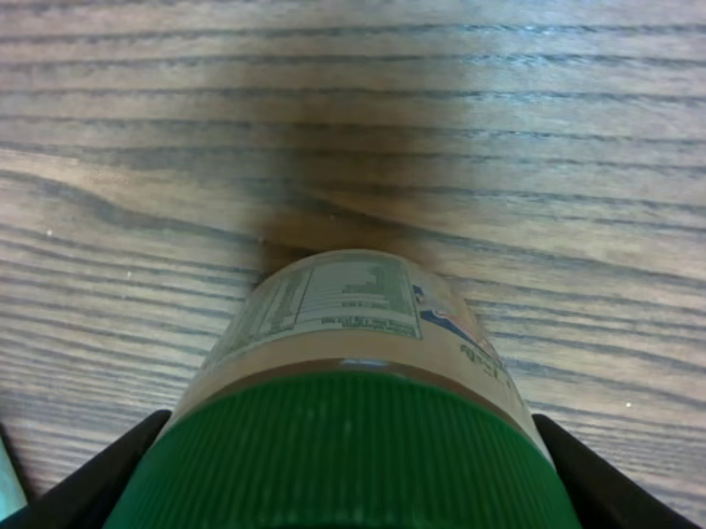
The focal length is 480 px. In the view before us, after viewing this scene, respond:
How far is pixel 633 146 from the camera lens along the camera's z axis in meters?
0.108

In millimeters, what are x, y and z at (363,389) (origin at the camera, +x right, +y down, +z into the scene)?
(1, 16, 63)

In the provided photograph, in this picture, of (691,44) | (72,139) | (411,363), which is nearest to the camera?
(411,363)

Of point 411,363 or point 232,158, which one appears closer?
point 411,363

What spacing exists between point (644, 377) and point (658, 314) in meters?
0.018

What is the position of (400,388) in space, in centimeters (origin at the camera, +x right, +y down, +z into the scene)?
(0.6, 1.7, 6.4)

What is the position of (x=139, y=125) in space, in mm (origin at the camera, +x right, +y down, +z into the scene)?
(-52, -34, 118)

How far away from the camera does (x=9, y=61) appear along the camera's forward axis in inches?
4.59

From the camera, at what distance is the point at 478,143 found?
4.37 inches

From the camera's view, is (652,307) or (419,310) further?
(652,307)

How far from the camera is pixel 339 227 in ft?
0.395

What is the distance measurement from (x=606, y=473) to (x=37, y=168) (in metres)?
0.141

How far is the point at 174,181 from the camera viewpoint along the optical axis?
121 millimetres

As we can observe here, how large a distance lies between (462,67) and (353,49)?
0.98 inches

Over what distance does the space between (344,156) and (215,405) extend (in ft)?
0.227

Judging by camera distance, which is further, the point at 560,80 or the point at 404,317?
the point at 560,80

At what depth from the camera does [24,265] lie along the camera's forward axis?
13.2cm

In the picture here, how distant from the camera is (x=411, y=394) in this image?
63mm

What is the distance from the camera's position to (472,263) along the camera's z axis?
0.120 m

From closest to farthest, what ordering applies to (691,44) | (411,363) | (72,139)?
(411,363)
(691,44)
(72,139)

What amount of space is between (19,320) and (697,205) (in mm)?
181

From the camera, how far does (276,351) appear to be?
0.239 ft

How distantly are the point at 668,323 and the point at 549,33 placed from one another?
7.7 centimetres
